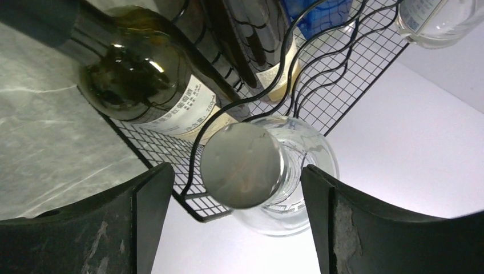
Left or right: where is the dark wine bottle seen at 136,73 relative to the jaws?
left
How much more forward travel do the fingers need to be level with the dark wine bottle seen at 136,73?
35 millimeters
